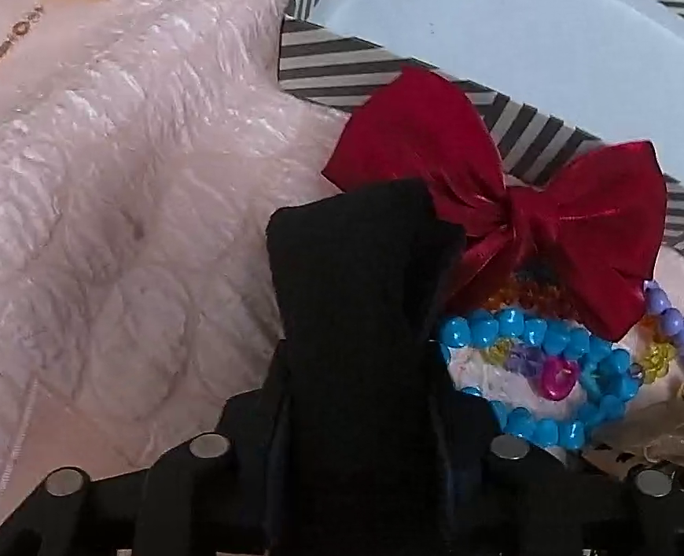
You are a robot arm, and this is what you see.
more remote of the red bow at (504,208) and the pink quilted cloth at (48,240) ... The red bow.
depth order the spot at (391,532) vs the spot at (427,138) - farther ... The spot at (427,138).
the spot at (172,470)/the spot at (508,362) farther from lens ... The spot at (508,362).
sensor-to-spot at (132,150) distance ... 0.14 meters.
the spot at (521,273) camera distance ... 0.14 meters.
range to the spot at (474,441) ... 0.08 meters.
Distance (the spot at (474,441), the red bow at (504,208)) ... 0.08 meters.
